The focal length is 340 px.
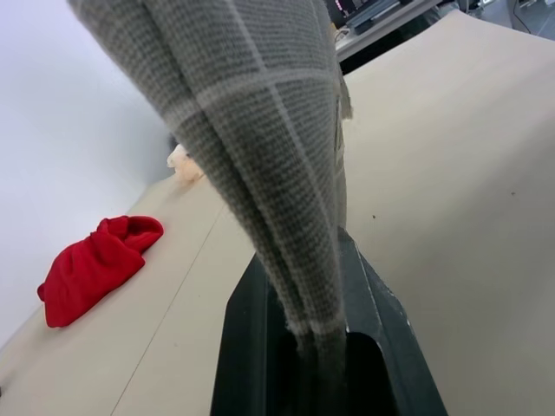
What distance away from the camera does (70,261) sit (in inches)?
17.63

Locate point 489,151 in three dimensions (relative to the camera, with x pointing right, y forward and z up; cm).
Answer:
(14.5, 23.0, 4.0)

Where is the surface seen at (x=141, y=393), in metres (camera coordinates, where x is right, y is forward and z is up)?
(-0.097, 0.243, -0.132)

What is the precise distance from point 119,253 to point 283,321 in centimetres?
43.4

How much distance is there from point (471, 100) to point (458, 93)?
0.030 m

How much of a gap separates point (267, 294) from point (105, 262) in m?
0.437

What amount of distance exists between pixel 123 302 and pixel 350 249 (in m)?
0.400

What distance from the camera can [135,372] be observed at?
0.271 metres

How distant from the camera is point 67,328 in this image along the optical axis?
1.515 ft

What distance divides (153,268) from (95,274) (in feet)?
0.251

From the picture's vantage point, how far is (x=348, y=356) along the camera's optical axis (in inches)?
2.36

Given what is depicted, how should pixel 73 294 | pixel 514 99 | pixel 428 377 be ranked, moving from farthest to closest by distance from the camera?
1. pixel 73 294
2. pixel 514 99
3. pixel 428 377

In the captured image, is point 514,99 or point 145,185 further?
point 145,185

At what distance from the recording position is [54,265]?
45.4 cm

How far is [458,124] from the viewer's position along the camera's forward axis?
0.921 feet

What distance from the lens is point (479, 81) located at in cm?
31.9

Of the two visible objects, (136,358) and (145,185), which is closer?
(136,358)

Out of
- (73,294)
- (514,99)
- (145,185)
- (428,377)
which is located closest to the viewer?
(428,377)

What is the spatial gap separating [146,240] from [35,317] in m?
0.273

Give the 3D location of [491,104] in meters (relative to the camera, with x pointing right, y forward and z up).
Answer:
(0.176, 0.277, 0.087)

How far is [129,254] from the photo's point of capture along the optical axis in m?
0.444

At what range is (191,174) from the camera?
2.019 ft
